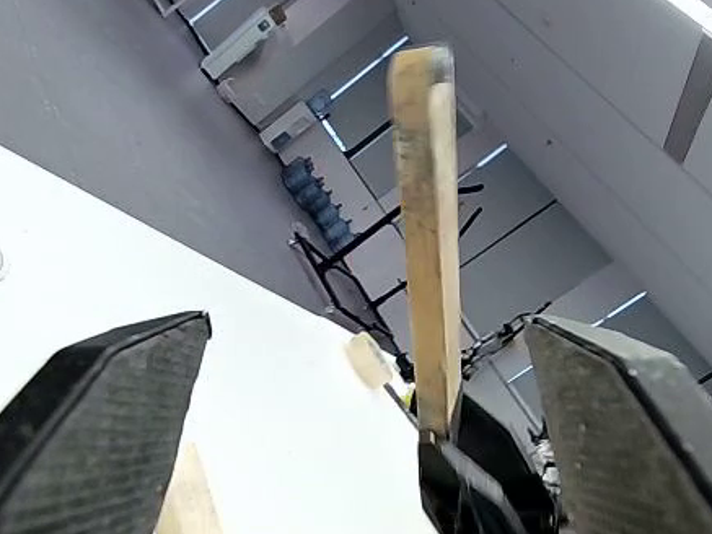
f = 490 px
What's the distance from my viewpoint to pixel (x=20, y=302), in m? Roughly 0.336 meters from the viewpoint.
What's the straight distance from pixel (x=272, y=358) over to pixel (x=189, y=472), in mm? The distance is about 308 millimeters.
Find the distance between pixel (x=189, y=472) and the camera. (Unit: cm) Around 33.2 centimeters.
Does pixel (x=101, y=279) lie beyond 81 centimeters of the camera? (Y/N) N.
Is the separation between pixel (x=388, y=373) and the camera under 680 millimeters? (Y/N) N.
